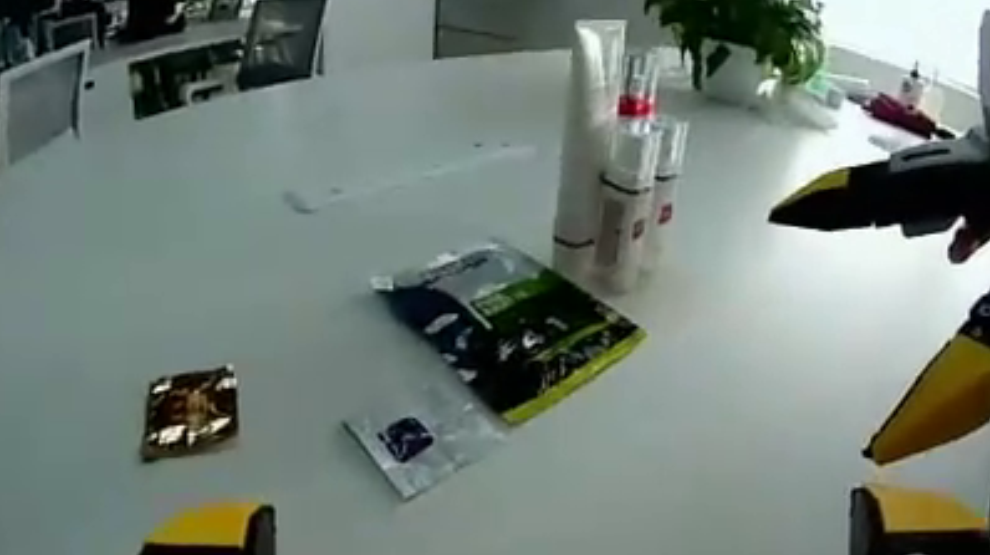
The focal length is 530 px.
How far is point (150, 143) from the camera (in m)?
0.605
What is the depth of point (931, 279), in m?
0.454
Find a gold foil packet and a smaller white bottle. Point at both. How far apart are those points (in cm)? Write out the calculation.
Gold foil packet: at (190, 414), depth ≈ 23.4 cm
Smaller white bottle: at (633, 158), depth ≈ 33.8 cm
Offset across the image ≈ 30.0 cm
Depth offset = 33.8 - 23.4 = 10.4 cm
Straight-line distance = √(offset across the image² + depth offset²) = √(30.0² + 10.4²) = 31.8 cm
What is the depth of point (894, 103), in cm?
122.5
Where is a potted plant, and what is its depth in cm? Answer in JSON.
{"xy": [747, 23], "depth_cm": 91.8}
